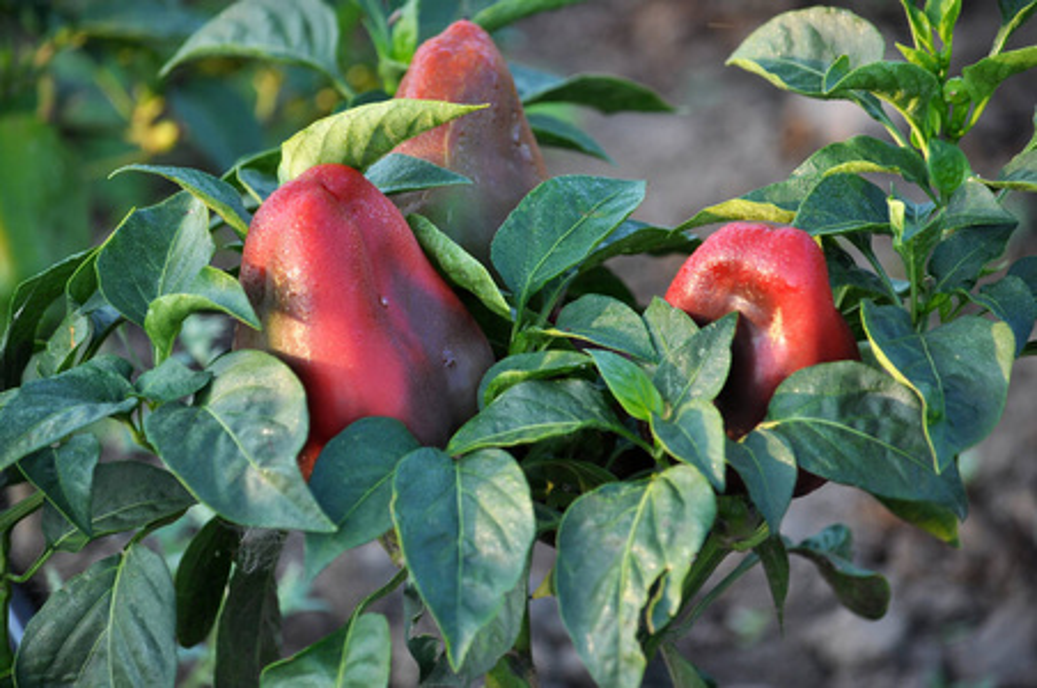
width of the green leaf at [462, 537]? (Unit: cm)
4.1

How far is the ripening red pepper at [359, 310] from the green leaf at [462, 537]? (Unit: cm)
8.8

